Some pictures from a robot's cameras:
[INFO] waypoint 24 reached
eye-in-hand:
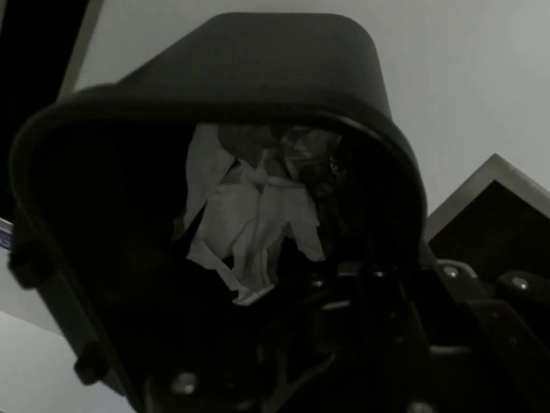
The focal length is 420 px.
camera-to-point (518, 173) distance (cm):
33.0
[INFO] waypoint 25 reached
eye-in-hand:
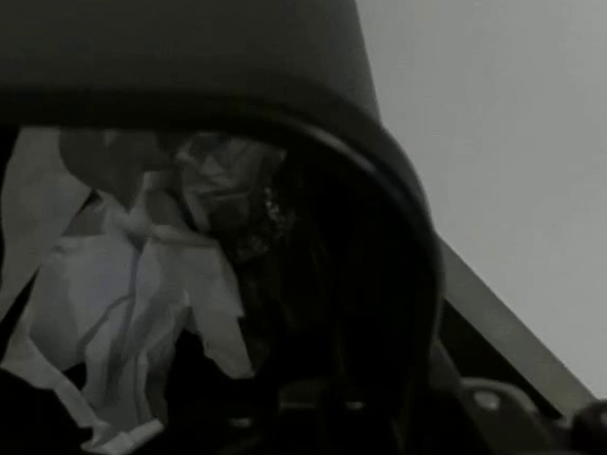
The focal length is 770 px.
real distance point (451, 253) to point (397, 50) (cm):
9.1
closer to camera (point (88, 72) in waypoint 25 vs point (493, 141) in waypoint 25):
point (88, 72) in waypoint 25
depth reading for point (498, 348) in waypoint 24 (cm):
8.4
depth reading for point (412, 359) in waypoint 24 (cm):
8.1
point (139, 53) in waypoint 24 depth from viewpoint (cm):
33.2
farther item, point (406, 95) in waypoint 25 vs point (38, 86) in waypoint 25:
point (406, 95) in waypoint 25
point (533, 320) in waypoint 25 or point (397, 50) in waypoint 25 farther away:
point (533, 320) in waypoint 25
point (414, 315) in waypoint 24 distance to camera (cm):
9.7
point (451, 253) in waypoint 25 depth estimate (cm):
32.5
